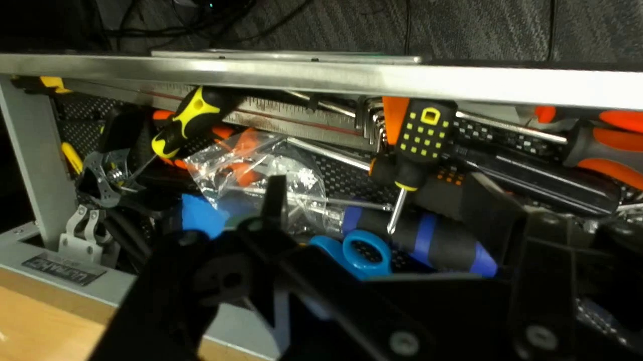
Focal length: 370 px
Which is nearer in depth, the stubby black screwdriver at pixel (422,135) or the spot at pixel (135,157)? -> stubby black screwdriver at pixel (422,135)
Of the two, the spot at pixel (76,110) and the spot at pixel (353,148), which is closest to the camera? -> spot at pixel (353,148)
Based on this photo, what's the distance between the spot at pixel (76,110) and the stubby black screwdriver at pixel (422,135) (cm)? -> 38.8
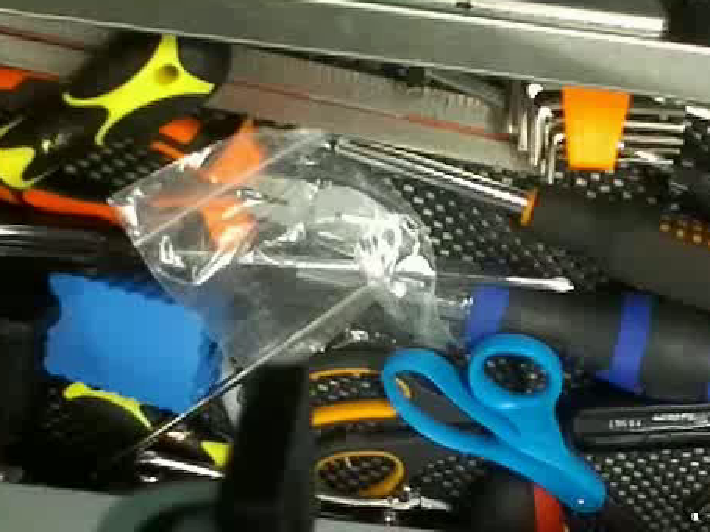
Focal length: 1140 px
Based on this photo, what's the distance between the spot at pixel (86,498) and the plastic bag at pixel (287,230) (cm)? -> 14.0
